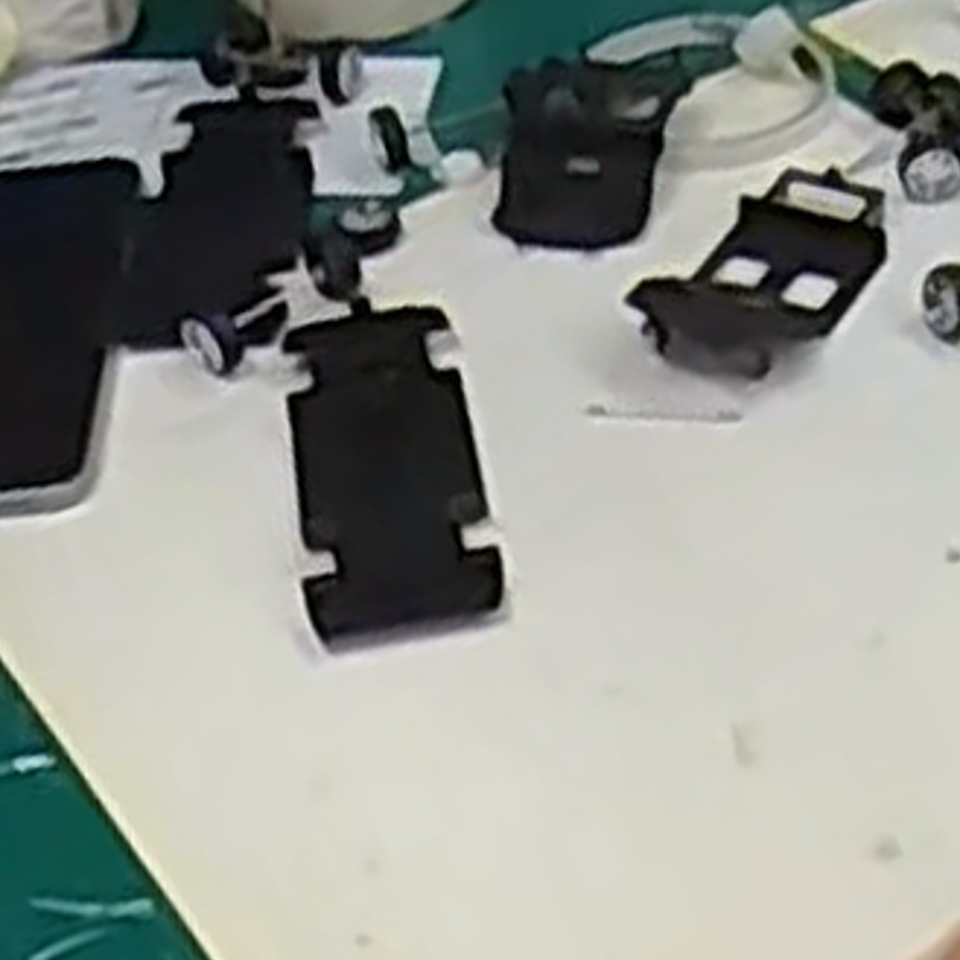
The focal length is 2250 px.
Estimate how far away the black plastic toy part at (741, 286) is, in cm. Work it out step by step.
Opposite edges: (669, 361), (880, 190)
True size ~ 7.7 cm
Apparent size = sqrt((880 - 669)**2 + (361 - 190)**2) = 272 px
Depth = focal length * true size / apparent size = 2250 * 7.7 / 272 = 63.7 cm
